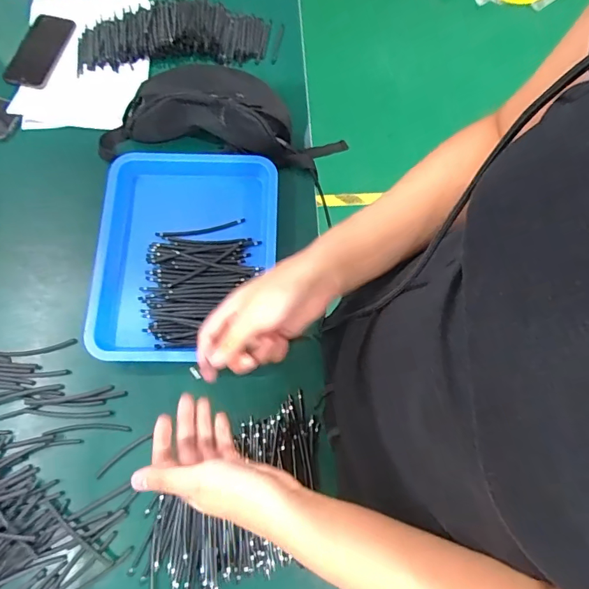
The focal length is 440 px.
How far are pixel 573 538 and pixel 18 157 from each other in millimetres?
871

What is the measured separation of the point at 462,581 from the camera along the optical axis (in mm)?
299

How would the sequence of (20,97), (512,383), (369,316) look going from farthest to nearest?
(20,97), (369,316), (512,383)

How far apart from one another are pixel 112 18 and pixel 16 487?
2.642ft

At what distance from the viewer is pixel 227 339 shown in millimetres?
403

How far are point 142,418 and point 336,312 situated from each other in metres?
0.335

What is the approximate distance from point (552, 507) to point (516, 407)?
0.127 ft

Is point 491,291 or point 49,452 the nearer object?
point 491,291

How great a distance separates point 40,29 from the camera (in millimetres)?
814

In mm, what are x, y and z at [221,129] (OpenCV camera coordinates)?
(-118, -267, 712)

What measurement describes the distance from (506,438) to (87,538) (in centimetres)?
56.9

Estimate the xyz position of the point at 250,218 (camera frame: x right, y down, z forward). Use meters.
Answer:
(-0.072, -0.122, 0.713)

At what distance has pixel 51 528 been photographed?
0.560m

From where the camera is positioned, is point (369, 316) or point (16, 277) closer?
point (369, 316)

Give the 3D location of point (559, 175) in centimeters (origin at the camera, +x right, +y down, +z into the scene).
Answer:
(11.6, -5.2, 19.3)

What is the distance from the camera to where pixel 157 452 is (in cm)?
39.8

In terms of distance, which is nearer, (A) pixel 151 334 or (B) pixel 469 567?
(B) pixel 469 567

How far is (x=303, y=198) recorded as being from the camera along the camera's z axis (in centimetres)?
77.5

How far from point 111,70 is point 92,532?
2.422 feet

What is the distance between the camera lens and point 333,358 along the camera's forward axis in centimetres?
44.4

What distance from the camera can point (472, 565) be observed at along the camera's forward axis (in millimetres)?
314

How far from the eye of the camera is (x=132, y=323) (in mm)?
645

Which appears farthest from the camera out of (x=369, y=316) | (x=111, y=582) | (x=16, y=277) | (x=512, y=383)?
(x=16, y=277)
